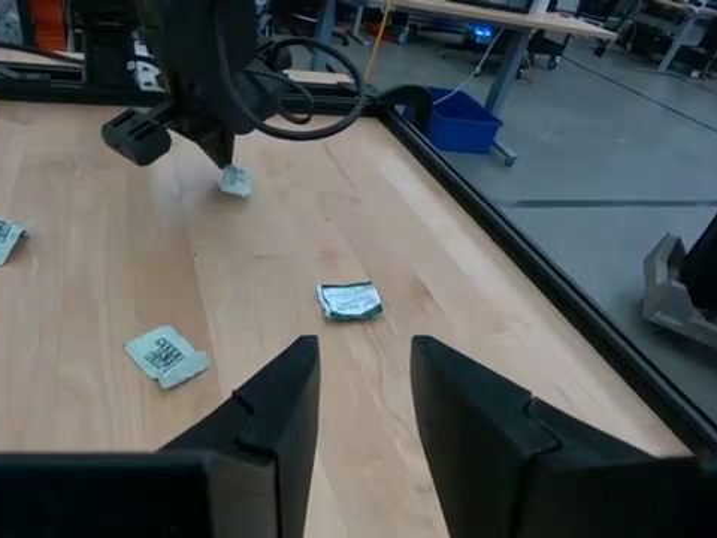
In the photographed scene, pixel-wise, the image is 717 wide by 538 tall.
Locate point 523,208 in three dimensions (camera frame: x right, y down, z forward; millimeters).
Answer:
(771, -285, 2356)

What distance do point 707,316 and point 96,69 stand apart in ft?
6.824

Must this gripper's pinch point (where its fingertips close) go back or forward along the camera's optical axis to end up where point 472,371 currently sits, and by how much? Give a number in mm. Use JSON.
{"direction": "back", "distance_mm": 23}

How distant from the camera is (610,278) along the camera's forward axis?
80.38 inches

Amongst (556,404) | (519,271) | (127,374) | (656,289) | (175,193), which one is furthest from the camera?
(656,289)

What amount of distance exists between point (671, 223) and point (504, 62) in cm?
128.5

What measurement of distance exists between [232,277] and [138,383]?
117 millimetres

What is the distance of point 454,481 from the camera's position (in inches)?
3.22

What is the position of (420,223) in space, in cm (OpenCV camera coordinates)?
(6.2, -4.7, 50.4)

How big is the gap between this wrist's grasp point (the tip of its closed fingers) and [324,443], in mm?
191

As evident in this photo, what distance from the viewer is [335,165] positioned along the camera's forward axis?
56.1 centimetres

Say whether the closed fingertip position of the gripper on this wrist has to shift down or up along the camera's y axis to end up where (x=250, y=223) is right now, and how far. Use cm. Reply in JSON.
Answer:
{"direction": "up", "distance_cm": 6.1}

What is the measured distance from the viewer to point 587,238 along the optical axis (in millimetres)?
2271

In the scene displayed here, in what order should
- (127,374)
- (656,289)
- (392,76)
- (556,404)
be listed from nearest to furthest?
(127,374)
(556,404)
(656,289)
(392,76)

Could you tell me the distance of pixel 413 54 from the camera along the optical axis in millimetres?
3807

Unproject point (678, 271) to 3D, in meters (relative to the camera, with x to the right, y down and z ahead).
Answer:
(1.171, 0.009, 1.872)

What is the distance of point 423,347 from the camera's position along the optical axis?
3.94 inches

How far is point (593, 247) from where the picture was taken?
87.49 inches

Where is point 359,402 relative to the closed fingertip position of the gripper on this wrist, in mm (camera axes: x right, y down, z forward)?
(-1, 66, 199)

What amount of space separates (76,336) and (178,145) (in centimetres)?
28.5

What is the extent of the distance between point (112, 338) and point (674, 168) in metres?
3.750

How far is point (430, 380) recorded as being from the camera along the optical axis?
3.62 inches

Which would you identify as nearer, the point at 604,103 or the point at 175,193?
the point at 175,193

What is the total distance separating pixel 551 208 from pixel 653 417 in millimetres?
2215

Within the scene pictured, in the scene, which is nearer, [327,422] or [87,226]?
[327,422]

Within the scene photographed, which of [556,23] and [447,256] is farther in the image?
[556,23]

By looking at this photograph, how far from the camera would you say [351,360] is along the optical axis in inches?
13.17
